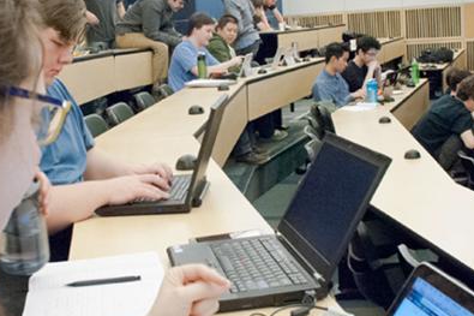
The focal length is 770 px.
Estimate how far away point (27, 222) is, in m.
1.633
